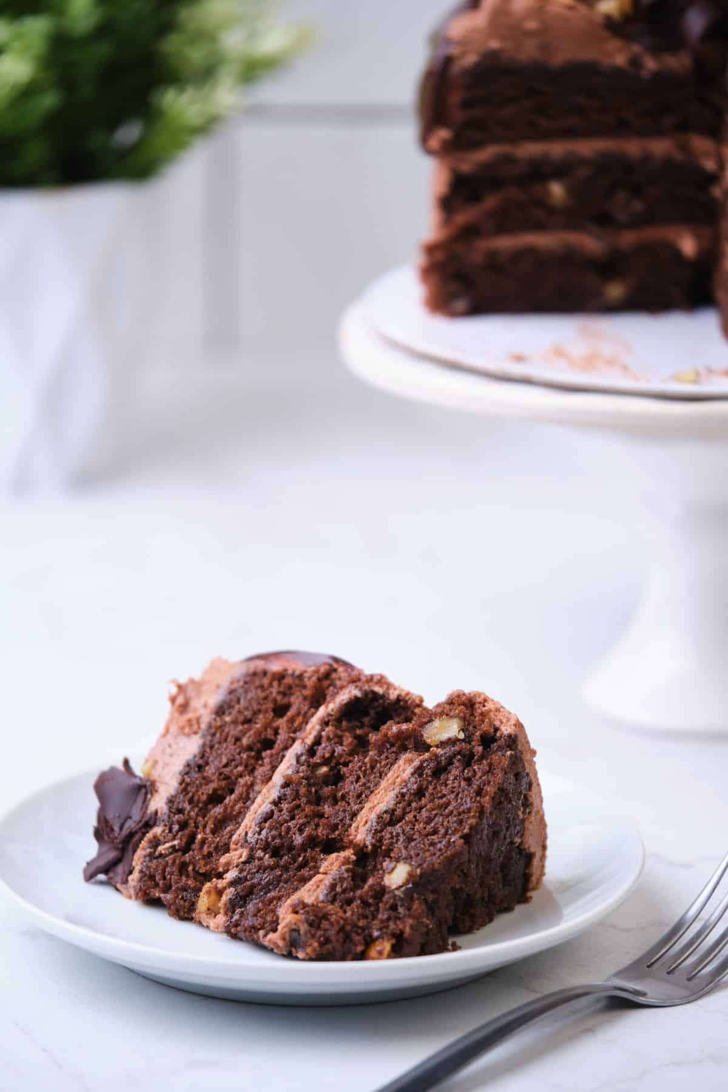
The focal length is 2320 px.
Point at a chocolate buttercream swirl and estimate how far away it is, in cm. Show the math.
Pixel: (119, 822)
Endpoints: (110, 881), (128, 759)
Size in the image = √((128 - 110)² + (881 - 759)²) = 123 px
Physical size ≈ 3.3 cm
Depth = focal length × physical size / size in the image = 2320 × 3.3 / 123 = 62.2 cm
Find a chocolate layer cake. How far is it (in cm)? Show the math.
Pixel: (326, 810)
Endpoints: (101, 801), (543, 820)
Size in the image = √((543 - 101)² + (820 - 801)²) = 442 px
Physical size ≈ 11.6 cm
Depth = focal length × physical size / size in the image = 2320 × 11.6 / 442 = 60.9 cm
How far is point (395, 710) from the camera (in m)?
0.627
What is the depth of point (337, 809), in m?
0.613
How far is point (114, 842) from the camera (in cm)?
62.0
